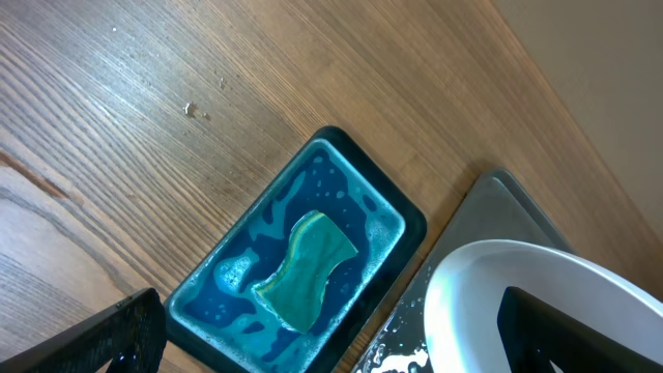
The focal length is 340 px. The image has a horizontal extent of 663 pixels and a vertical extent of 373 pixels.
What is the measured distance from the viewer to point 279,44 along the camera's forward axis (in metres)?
0.396

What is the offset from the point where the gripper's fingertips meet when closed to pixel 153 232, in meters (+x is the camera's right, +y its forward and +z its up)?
(-0.180, 0.243, -0.012)

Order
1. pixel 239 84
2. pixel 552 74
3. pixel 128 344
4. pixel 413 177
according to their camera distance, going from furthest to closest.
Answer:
pixel 552 74
pixel 413 177
pixel 239 84
pixel 128 344

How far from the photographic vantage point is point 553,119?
57.1 cm

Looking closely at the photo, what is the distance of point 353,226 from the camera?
417 mm

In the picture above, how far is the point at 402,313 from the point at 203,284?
0.830 ft

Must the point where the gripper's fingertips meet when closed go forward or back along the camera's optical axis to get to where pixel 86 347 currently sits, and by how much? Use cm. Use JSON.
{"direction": "back", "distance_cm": 2.8}

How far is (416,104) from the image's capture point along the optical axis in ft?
1.529

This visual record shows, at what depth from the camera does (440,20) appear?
1.601 feet

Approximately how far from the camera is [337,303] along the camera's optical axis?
402 mm

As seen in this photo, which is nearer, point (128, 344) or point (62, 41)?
point (128, 344)

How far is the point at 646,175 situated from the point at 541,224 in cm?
24.0

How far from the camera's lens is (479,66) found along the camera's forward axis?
0.512 metres

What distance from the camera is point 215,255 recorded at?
0.357 metres

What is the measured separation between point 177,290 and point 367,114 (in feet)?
0.984

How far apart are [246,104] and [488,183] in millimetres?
366

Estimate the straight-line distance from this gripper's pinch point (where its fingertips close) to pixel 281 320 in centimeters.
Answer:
31.0

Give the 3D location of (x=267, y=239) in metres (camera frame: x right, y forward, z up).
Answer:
(-0.072, 0.378, -0.059)

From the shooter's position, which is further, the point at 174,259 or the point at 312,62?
the point at 312,62

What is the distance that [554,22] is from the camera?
492mm

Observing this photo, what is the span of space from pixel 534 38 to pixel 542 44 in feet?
0.050

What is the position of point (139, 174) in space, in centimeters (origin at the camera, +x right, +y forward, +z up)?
(-19.4, 33.5, 1.3)

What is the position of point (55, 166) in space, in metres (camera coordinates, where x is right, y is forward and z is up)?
(-0.258, 0.310, 0.020)

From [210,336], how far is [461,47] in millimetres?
510

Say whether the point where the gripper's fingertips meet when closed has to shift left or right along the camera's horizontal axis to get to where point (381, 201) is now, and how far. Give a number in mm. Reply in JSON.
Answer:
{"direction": "right", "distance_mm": 64}

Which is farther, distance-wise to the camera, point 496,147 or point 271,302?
point 496,147

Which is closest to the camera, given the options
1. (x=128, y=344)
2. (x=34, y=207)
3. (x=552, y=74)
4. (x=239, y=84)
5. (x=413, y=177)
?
(x=128, y=344)
